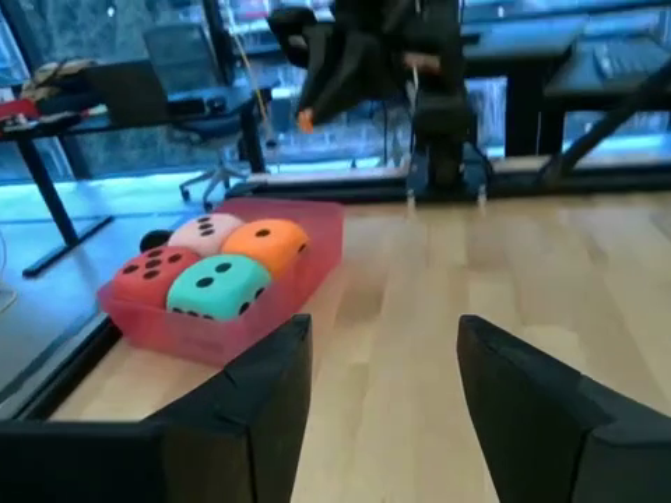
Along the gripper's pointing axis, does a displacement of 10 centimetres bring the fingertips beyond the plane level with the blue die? no
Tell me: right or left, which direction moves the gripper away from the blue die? right
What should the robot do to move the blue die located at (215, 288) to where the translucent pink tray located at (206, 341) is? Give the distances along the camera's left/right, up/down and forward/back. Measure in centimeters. 1.1 centimetres to the left, 5.0 centimetres down, 0.7 centimetres forward
